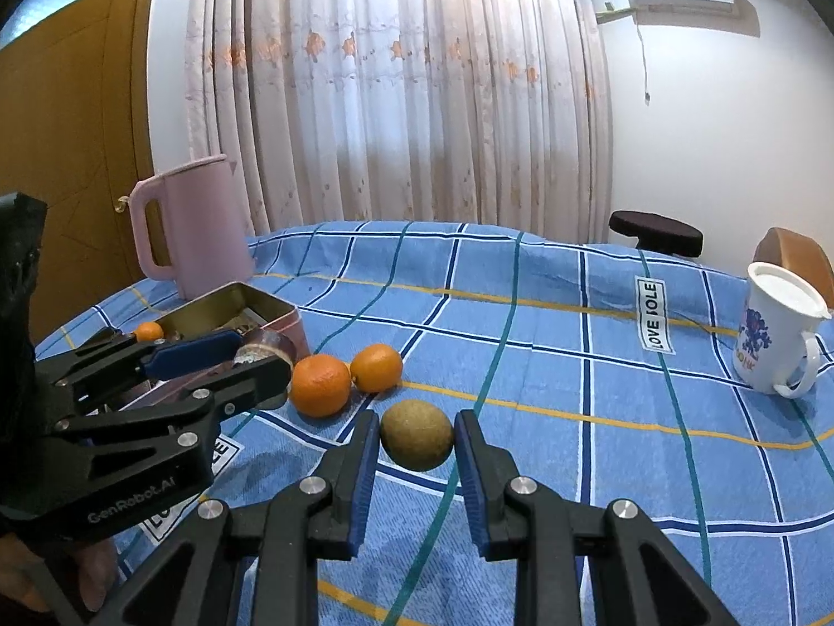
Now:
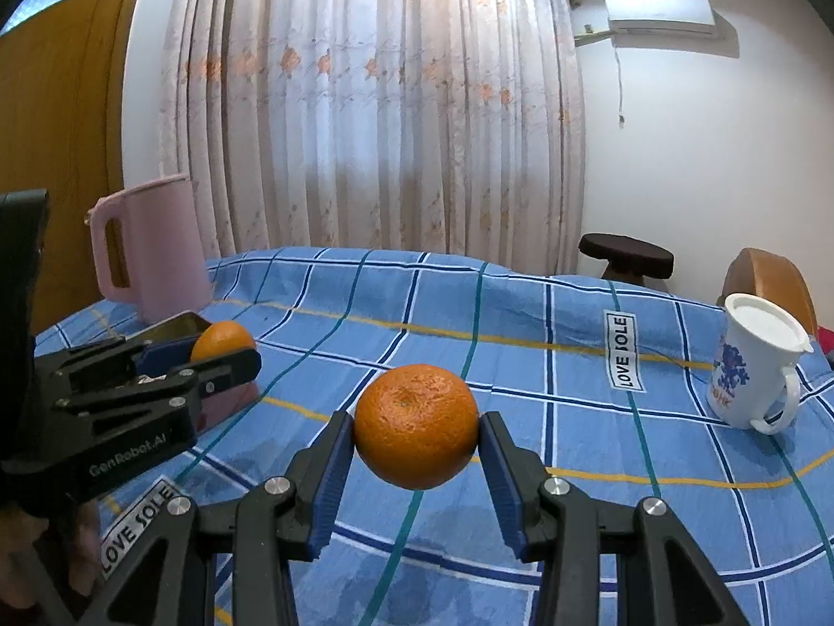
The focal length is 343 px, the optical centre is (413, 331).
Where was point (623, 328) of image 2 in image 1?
[653, 293]
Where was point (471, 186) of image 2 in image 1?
[501, 163]
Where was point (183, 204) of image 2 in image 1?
[222, 183]
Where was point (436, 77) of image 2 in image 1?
[461, 56]
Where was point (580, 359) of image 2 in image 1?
[613, 321]
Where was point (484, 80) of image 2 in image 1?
[509, 58]
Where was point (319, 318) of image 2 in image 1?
[363, 286]
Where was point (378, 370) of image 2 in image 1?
[424, 330]
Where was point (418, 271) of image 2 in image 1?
[458, 240]
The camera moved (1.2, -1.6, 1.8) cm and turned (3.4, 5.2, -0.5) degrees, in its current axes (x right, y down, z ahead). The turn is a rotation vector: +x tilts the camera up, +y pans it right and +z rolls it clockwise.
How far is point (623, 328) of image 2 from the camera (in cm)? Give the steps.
Match in image 1: (653, 293)
Lens distortion: too large to triangulate
Depth by eye ≈ 29.7 cm
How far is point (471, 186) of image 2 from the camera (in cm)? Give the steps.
Match in image 1: (501, 163)
Lens distortion: too large to triangulate
Depth by eye ≈ 149.5 cm
